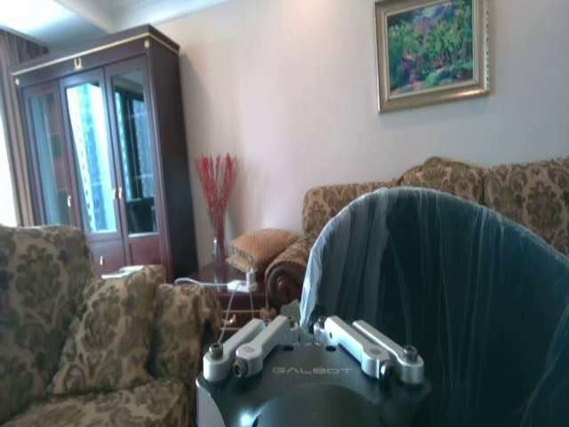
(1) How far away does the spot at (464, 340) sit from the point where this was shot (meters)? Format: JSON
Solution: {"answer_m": 0.23}
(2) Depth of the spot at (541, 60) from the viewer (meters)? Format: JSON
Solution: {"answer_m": 2.08}
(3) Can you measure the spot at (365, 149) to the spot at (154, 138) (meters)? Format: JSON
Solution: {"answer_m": 1.79}
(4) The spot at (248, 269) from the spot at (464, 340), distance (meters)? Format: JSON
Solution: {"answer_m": 2.00}
